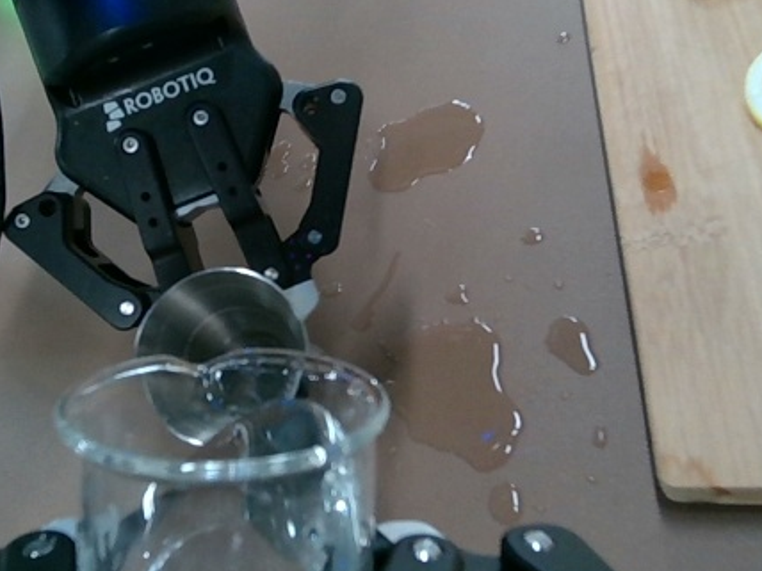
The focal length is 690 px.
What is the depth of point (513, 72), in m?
0.366
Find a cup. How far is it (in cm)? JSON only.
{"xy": [226, 546], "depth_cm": 9.8}
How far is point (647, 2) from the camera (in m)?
0.323
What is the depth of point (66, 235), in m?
0.227
